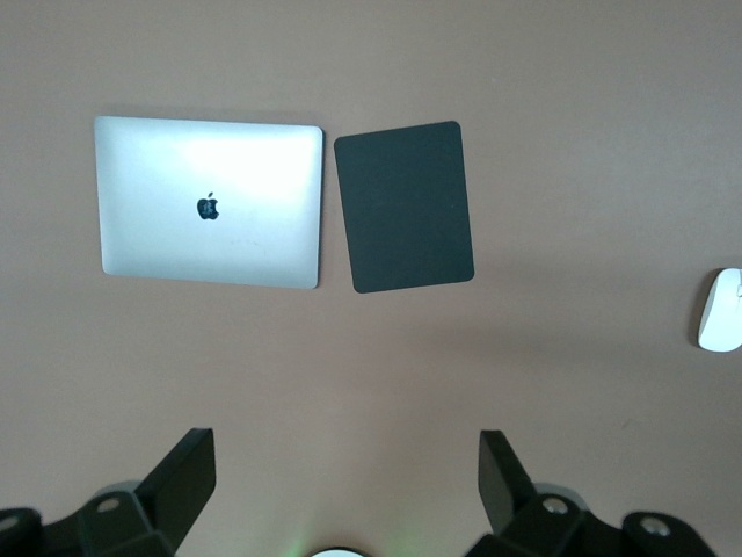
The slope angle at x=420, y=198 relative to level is 0 degrees.
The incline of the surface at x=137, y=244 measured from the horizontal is 3 degrees.
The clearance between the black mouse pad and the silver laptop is 1.5 centimeters.
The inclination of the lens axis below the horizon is 79 degrees.
